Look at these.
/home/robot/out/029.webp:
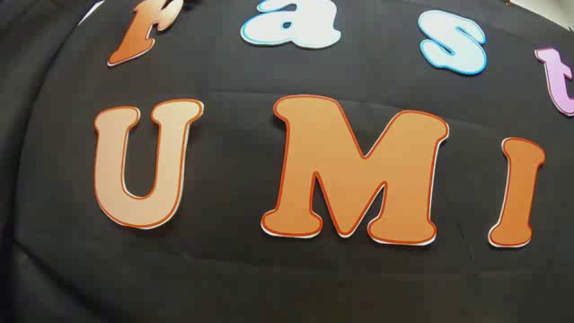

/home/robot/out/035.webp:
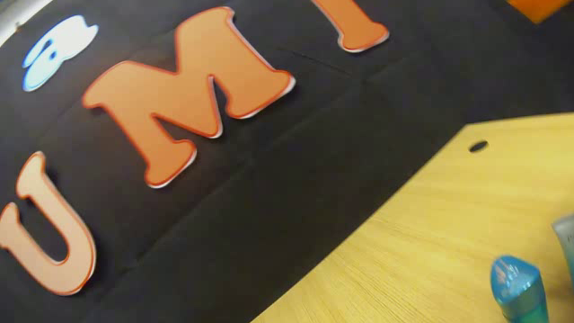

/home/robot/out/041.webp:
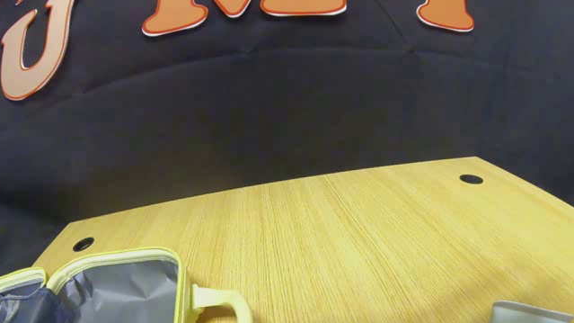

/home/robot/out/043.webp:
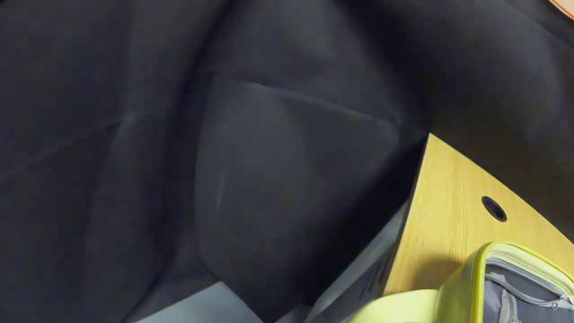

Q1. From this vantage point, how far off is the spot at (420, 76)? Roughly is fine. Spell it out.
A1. Eighteen inches.

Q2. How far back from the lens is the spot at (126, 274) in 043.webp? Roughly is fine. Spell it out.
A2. Twenty-two inches.

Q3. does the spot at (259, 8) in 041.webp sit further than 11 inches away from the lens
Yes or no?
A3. Yes.

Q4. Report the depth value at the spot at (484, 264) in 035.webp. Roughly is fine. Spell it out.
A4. Fourteen inches.

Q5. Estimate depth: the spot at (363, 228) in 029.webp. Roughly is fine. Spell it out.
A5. Twenty-five inches.

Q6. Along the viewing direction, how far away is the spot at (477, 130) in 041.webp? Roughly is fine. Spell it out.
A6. Twenty-five inches.

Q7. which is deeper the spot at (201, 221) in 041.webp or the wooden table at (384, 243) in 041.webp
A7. The spot at (201, 221) in 041.webp.

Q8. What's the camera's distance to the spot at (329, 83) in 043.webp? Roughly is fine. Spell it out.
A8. Twenty inches.

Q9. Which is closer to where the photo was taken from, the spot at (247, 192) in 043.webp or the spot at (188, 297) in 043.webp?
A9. The spot at (247, 192) in 043.webp.

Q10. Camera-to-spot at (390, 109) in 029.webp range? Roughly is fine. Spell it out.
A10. Twenty-six inches.

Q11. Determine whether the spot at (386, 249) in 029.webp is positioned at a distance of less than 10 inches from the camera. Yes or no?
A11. No.

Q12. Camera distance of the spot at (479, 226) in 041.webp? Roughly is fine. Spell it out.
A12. Fifteen inches.

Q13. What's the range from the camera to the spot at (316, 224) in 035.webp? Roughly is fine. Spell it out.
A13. Twenty-seven inches.

